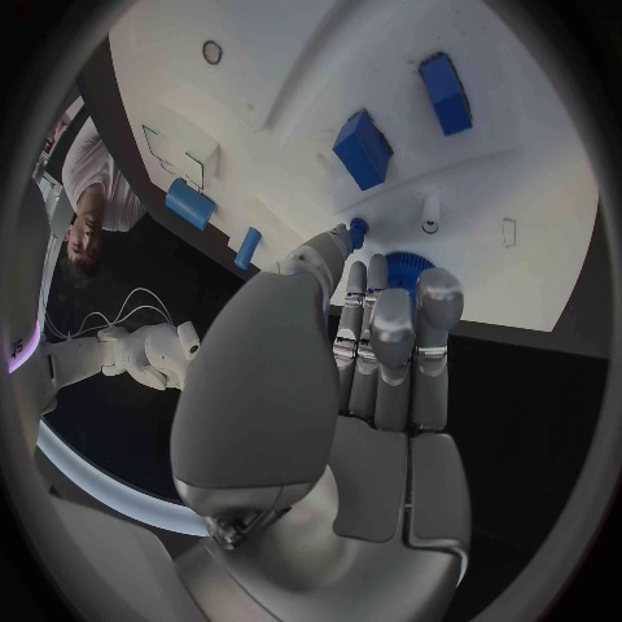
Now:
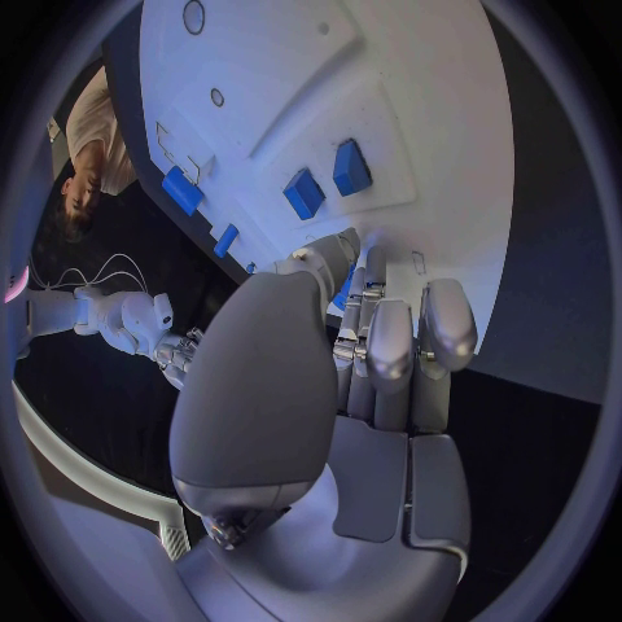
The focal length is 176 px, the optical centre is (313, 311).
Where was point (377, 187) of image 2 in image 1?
[475, 126]
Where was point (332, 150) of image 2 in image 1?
[409, 73]
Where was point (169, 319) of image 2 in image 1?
[196, 348]
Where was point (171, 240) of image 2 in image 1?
[191, 264]
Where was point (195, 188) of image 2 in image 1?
[202, 196]
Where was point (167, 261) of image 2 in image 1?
[190, 285]
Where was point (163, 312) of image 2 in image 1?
[190, 342]
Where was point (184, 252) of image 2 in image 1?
[206, 273]
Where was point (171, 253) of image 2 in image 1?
[193, 277]
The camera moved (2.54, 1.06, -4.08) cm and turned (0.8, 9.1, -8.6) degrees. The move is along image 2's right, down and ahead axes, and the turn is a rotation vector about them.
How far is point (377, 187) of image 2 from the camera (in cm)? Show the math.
Match in image 1: (475, 126)
Lens distortion: too large to triangulate
Depth: about 8.5 cm
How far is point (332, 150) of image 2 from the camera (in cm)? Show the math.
Match in image 1: (409, 73)
Lens distortion: too large to triangulate
Depth: about 8.1 cm
